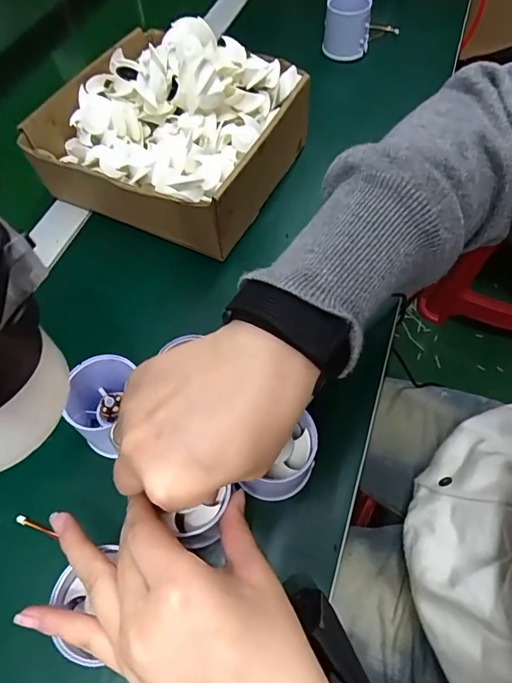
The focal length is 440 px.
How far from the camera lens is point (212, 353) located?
0.19 metres

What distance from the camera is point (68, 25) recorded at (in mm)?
1272

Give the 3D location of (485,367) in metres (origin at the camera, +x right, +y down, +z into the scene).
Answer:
(0.600, 0.069, 1.160)

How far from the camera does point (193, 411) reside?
0.18 meters

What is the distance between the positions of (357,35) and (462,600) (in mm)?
606

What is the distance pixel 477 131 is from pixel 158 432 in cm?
21.1

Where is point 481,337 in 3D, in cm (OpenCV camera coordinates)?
(60.9, -1.0, 119.8)

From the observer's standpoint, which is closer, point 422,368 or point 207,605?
point 207,605

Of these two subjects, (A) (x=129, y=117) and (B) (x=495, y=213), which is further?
(A) (x=129, y=117)

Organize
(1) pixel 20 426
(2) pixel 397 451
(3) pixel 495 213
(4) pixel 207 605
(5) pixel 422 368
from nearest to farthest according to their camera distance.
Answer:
(1) pixel 20 426, (4) pixel 207 605, (3) pixel 495 213, (2) pixel 397 451, (5) pixel 422 368

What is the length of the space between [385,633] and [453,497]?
141 millimetres

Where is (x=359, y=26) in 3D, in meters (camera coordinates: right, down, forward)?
(0.123, -0.373, 0.526)

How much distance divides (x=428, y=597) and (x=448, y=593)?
20 millimetres

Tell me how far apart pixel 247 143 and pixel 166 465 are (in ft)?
1.03

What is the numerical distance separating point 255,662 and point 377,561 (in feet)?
1.06

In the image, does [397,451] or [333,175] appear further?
[397,451]

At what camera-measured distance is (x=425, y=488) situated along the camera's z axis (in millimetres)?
428

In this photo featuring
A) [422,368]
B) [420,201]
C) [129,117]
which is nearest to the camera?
[420,201]

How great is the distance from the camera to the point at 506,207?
0.24 meters

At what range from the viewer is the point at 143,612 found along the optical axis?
0.18 m

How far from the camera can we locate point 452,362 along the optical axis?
45.98 inches

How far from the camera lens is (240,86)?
0.41 metres

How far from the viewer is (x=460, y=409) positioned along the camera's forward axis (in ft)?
1.64
